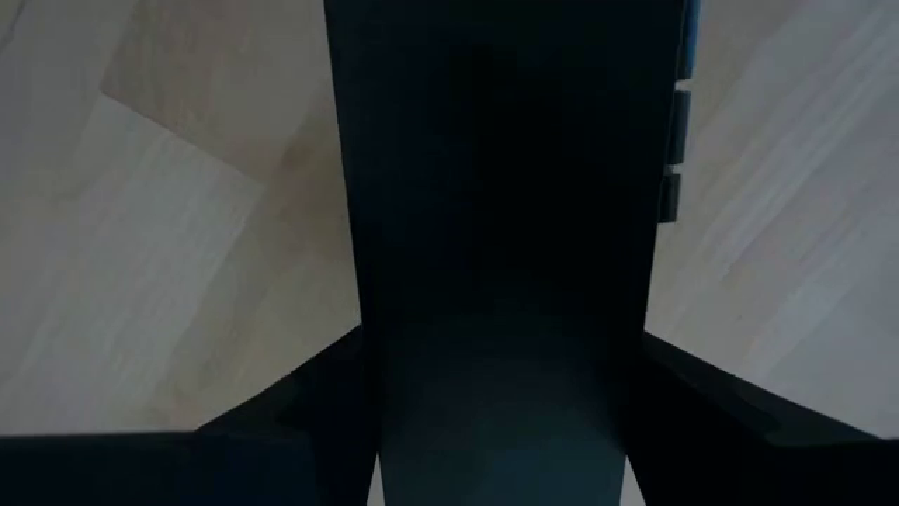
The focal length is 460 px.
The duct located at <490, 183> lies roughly 49mm from the fingertips.
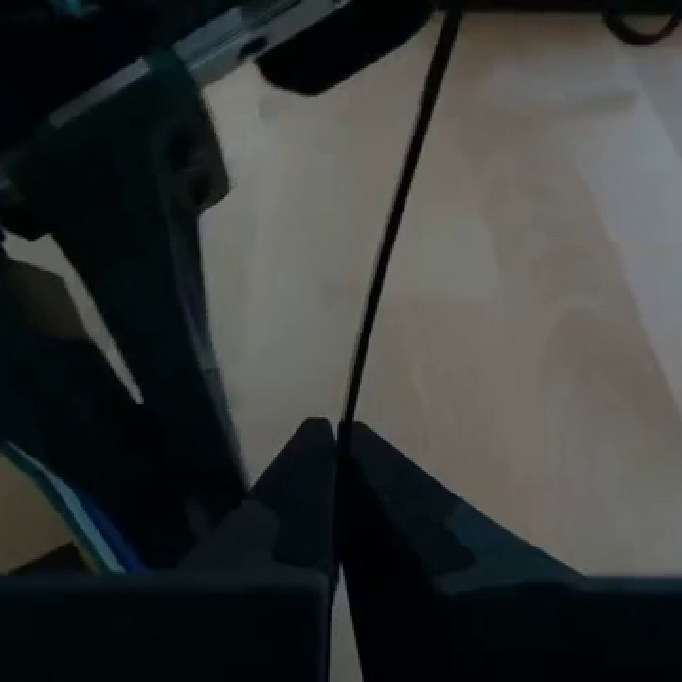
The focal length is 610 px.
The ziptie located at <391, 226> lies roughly 133mm from the fingertips.
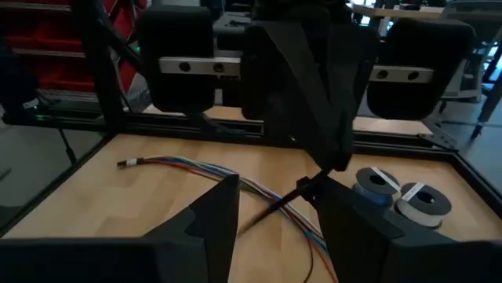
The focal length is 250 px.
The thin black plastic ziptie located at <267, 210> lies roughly 286mm from the fingertips.
